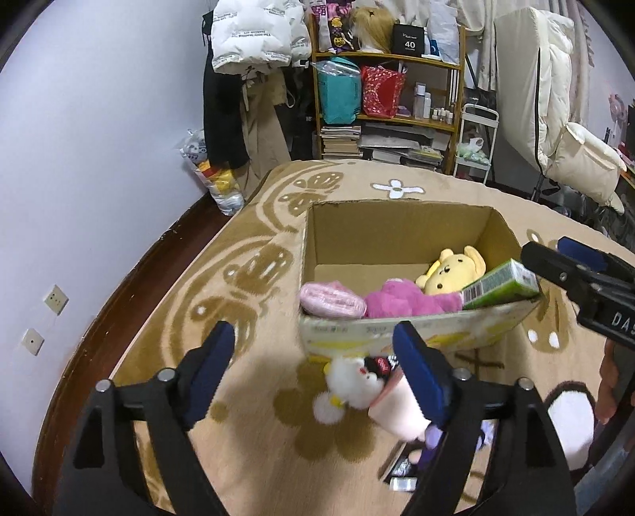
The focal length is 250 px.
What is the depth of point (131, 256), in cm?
87.1
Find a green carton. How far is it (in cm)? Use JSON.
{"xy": [502, 284], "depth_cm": 17.5}
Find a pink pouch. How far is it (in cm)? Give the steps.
Pixel: (333, 300)
Endpoints: (299, 299), (364, 300)
Size in the image = √((364 - 299)² + (300 - 299)²) = 65 px
Actual size ≈ 4.2 cm
Depth = focal length · actual size / size in the image = 250 · 4.2 / 65 = 16.2 cm
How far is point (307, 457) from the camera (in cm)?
17.7
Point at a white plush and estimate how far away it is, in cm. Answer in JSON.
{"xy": [353, 383], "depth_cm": 20.3}
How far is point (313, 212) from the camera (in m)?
0.271
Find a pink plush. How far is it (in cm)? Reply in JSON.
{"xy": [409, 300], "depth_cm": 22.3}
